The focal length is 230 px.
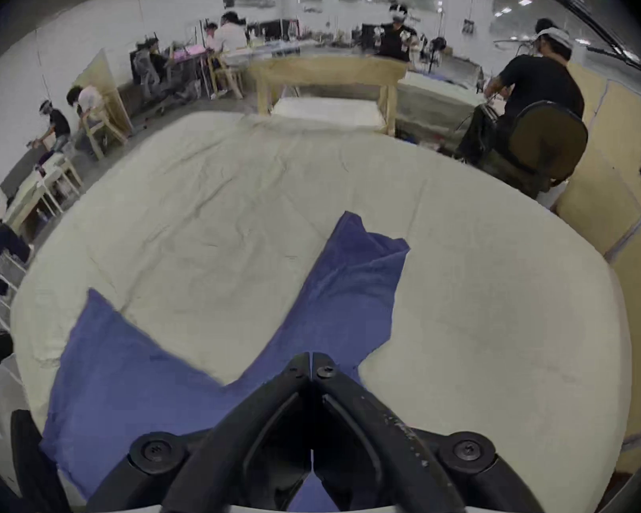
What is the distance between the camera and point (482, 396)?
0.729 ft

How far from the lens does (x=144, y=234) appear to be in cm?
38.2

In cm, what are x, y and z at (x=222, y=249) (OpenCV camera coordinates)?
(-16.6, -1.2, 36.0)

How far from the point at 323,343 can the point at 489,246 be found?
372 millimetres

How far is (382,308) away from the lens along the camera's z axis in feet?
0.990

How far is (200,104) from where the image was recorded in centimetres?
231.6

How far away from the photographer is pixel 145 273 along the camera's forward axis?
32.9cm

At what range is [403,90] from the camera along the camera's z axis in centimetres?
114.2

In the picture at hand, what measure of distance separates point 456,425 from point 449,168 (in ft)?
1.907

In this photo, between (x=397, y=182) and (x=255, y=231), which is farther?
(x=397, y=182)

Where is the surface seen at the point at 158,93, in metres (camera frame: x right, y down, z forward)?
(-2.307, -2.355, 2.103)

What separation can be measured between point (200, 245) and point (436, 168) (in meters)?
0.579

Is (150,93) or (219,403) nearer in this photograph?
(219,403)

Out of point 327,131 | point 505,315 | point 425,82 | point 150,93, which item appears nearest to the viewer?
point 505,315

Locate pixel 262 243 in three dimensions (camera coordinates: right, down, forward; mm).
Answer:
(-96, -21, 367)

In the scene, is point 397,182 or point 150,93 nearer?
point 397,182

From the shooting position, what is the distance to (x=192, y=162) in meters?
0.526

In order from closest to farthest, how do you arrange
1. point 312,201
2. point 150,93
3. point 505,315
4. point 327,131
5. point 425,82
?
point 505,315 < point 312,201 < point 327,131 < point 425,82 < point 150,93

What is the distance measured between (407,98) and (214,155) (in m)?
1.312

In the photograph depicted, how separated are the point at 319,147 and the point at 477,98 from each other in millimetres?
1580

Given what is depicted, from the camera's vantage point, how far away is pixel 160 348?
259mm

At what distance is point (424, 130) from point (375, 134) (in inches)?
40.27

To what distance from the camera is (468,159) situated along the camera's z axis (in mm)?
1234
